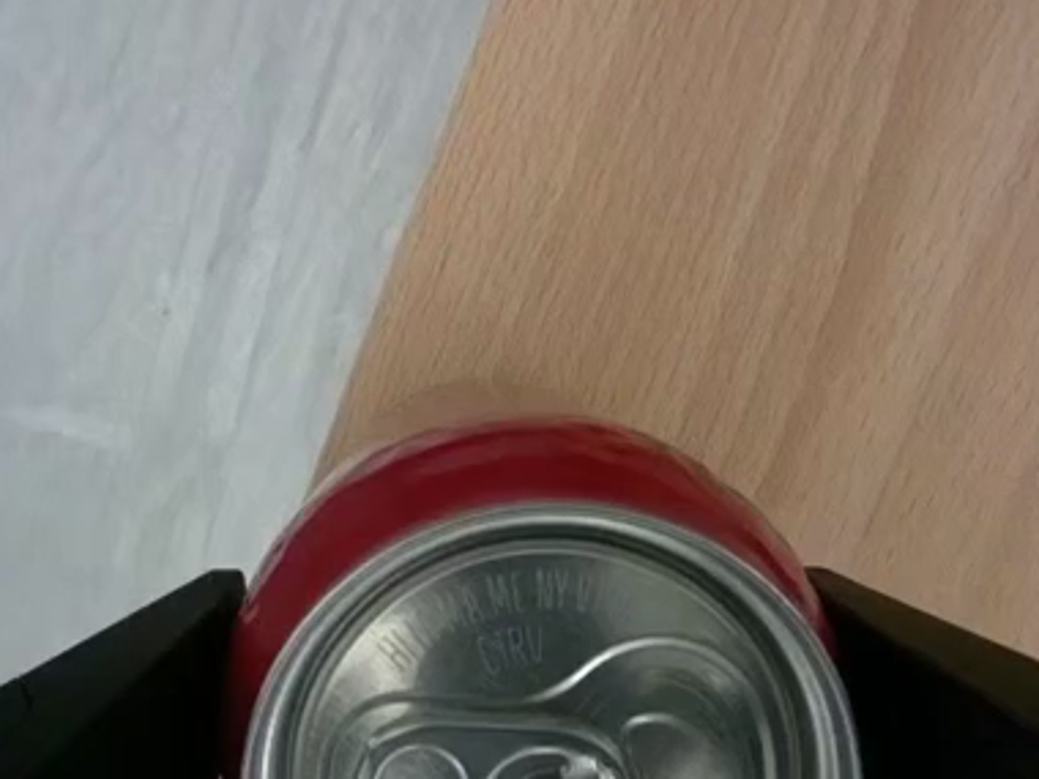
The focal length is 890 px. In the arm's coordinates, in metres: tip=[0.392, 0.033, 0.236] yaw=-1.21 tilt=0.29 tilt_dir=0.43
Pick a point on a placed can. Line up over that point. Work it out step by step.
Placed can: pixel (537, 687)
Spot straight below the gripper: (502, 605)
Offset right in the image ≈ 0.001 m
Offset up in the image ≈ 0.000 m
Image right, in the arm's axes = (cos(yaw), sin(yaw)) = (cos(-1.21), sin(-1.21)) = (0.353, -0.936)
Image up, in the arm's axes = (-sin(yaw), cos(yaw)) = (0.936, 0.353)
Move = offset right × image right + offset up × image up = 0.001 × (0.353, -0.936) + 0.000 × (0.936, 0.353) = (0.000, -0.001) m
Target = tip + move = (0.392, 0.033) + (0.000, -0.001) = (0.392, 0.032) m
Distance to move = √(0.000² + (-0.001)²) = 0.001 m
Lined up to begin with (within 0.02 m)? 0.001 < 0.02, so yes
